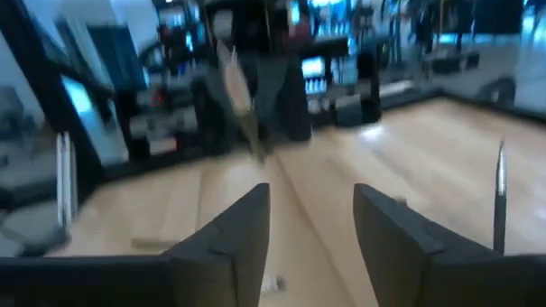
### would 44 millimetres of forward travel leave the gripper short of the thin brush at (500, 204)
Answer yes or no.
yes

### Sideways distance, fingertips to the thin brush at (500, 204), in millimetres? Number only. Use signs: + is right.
129

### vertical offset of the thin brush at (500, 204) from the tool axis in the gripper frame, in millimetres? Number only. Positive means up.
-46

